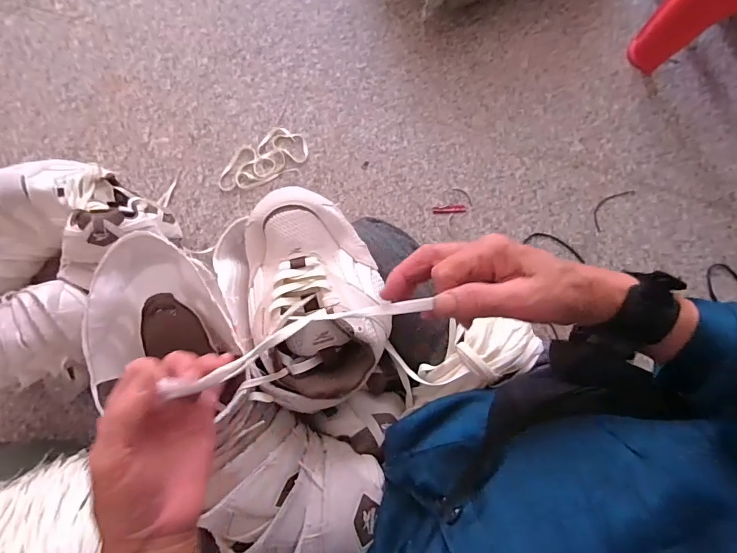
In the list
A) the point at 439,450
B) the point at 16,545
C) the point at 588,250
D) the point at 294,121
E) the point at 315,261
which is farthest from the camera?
the point at 294,121

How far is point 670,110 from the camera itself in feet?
3.074

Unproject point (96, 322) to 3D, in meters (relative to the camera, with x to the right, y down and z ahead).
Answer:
(-0.268, 0.045, 0.418)

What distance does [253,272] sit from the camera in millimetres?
450

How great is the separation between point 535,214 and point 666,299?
670mm

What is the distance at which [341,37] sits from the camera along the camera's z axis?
3.297ft

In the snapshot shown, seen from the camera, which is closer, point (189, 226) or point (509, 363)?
point (509, 363)

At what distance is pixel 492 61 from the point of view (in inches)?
38.42

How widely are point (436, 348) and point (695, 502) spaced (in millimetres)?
261

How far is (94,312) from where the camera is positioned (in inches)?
16.33

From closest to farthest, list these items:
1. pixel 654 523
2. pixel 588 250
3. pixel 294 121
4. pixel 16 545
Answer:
pixel 654 523 → pixel 16 545 → pixel 588 250 → pixel 294 121

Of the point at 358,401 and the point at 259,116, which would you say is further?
the point at 259,116

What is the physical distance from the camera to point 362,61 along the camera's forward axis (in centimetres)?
98.8

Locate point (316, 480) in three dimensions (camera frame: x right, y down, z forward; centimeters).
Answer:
(-5.0, 19.9, 40.7)

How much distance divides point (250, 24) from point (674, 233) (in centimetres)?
108.5

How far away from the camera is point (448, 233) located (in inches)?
35.74

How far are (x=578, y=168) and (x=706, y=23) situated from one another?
0.403 metres

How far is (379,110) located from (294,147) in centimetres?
21.5

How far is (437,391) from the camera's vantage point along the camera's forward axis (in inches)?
17.88

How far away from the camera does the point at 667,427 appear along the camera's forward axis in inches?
10.73

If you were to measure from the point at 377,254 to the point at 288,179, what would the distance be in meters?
0.567

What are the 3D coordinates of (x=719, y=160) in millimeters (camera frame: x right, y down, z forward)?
(771, -255, 895)

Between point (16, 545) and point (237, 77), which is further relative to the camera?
point (237, 77)
